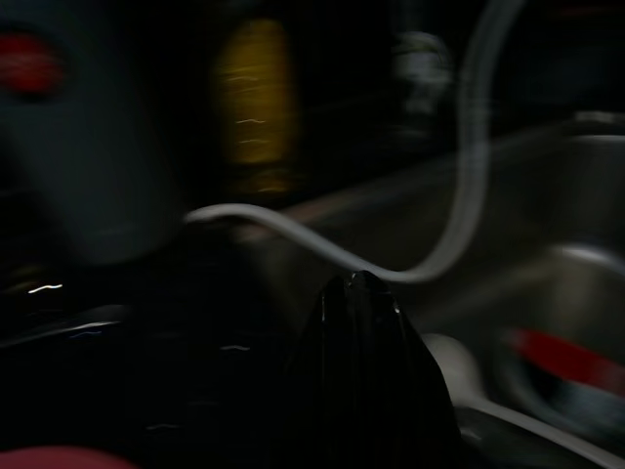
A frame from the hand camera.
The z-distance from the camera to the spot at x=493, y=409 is 38.1 centimetres.
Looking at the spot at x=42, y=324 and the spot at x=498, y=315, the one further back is the spot at x=498, y=315.
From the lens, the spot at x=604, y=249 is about 53.3 centimetres away.
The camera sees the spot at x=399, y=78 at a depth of 46.7 centimetres.
